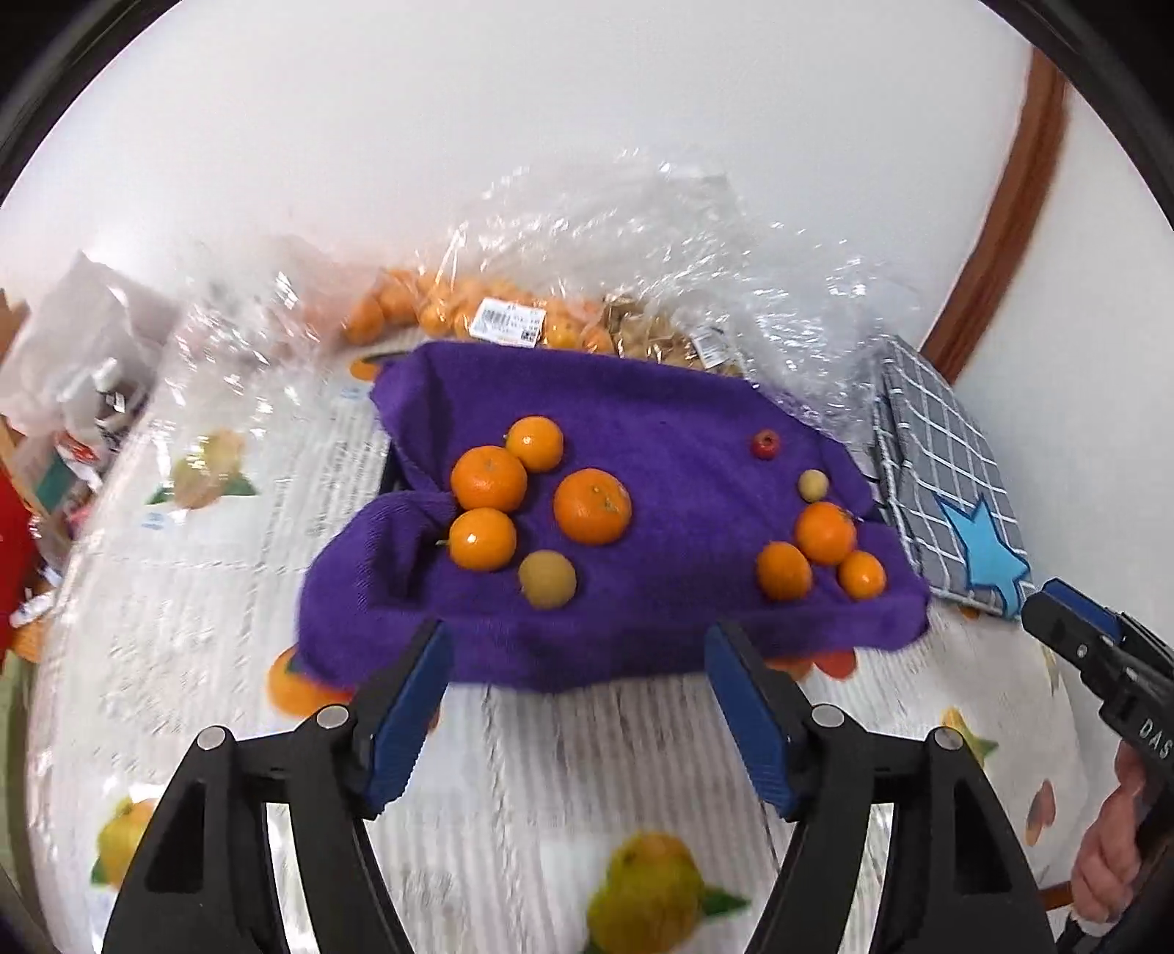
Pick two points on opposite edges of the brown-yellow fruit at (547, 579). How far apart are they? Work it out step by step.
Real span ≈ 2.7 cm
Endpoints: (521, 585), (576, 573)
Apparent span = √((576 - 521)² + (585 - 573)²) = 56 px
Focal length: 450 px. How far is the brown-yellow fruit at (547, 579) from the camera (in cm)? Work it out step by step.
Depth = focal length × real span / apparent span = 450 × 2.7 / 56 = 21.7 cm
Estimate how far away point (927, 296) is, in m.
0.47
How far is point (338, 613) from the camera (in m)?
0.16
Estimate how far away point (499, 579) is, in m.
0.22
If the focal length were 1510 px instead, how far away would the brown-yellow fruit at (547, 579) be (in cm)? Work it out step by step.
Depth = focal length × real span / apparent span = 1510 × 2.7 / 56 = 72.8 cm
